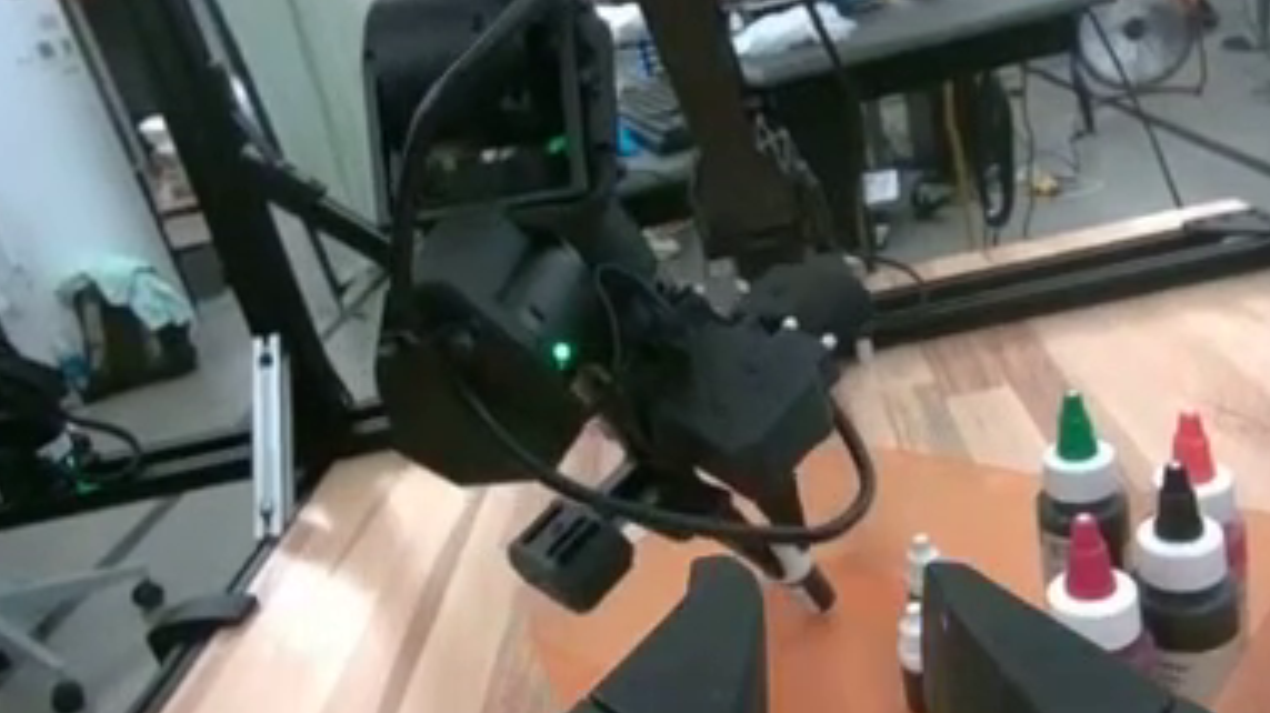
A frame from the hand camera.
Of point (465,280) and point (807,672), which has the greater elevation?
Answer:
point (465,280)
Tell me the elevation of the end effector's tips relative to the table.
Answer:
9.3 in
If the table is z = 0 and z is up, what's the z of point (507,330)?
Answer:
8.2 in
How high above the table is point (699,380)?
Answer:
6.1 in
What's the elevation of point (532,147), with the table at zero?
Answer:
9.9 in
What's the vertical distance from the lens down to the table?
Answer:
11.7 in
